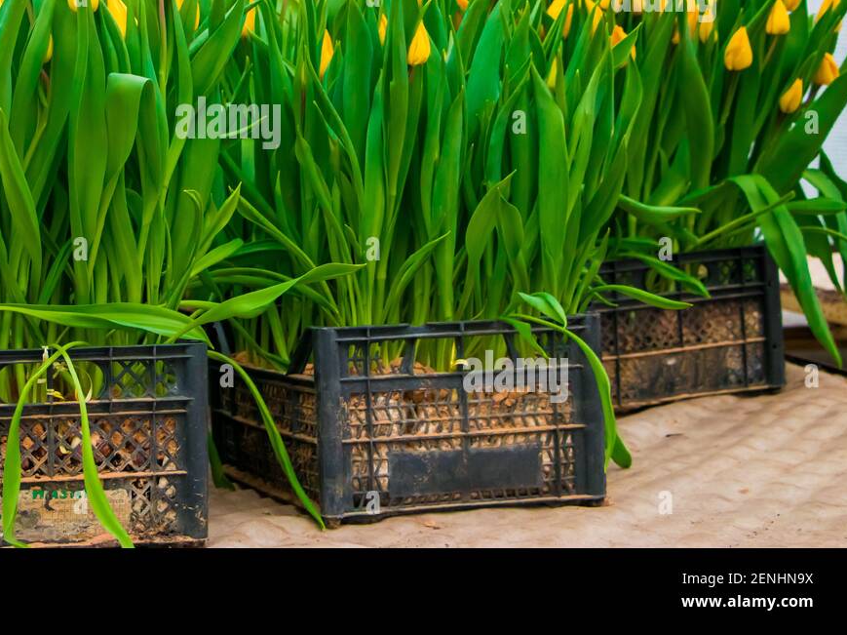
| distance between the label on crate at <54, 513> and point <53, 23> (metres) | 0.64 |
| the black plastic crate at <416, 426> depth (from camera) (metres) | 2.88 |
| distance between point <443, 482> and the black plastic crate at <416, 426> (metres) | 0.09 |
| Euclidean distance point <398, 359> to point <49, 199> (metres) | 0.56 |
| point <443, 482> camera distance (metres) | 2.86 |
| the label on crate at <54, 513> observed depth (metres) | 2.64 |
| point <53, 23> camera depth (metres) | 2.64 |
